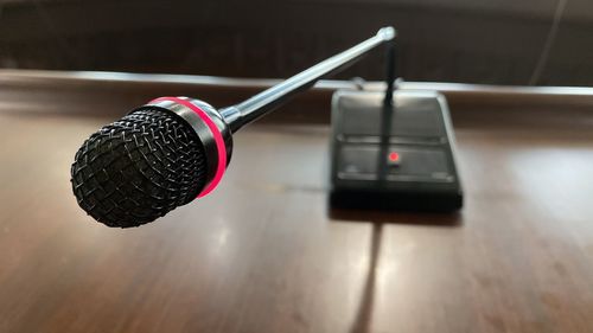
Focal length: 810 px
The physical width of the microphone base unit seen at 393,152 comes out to 4.3 inches.
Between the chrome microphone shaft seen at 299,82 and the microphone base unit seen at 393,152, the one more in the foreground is the chrome microphone shaft.
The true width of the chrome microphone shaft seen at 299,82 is 0.4 inches.
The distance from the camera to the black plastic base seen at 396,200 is 24.9 inches.
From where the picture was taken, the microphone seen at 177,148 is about 16.4 inches away.
